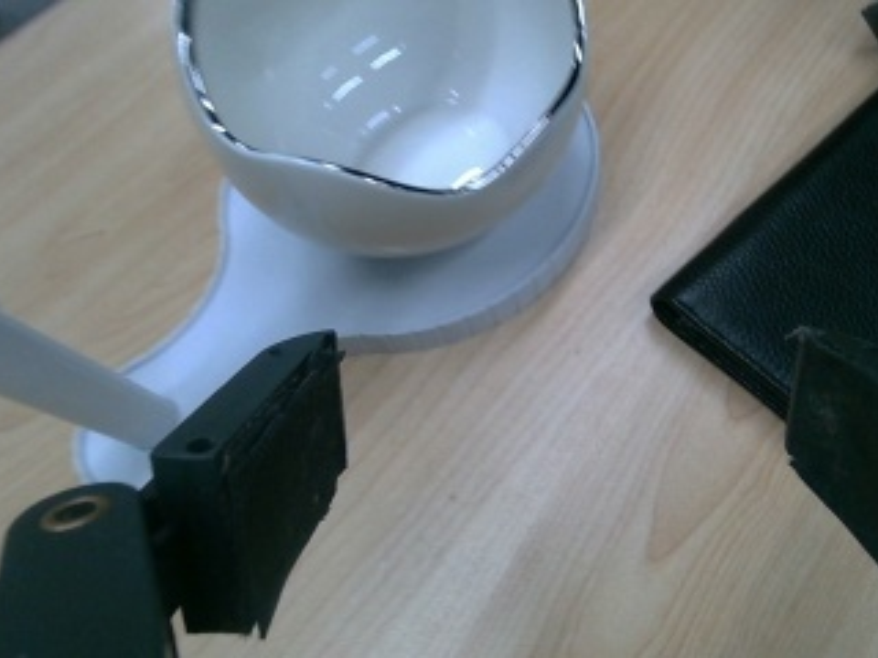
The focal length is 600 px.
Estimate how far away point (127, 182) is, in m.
0.296
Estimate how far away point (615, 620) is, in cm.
18.4
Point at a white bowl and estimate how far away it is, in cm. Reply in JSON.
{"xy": [390, 111], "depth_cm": 26.3}
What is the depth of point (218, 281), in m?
0.245
